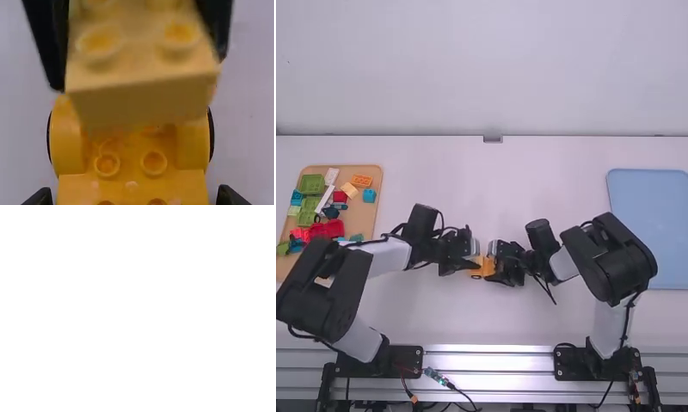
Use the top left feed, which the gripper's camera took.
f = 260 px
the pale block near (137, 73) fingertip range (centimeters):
5.8
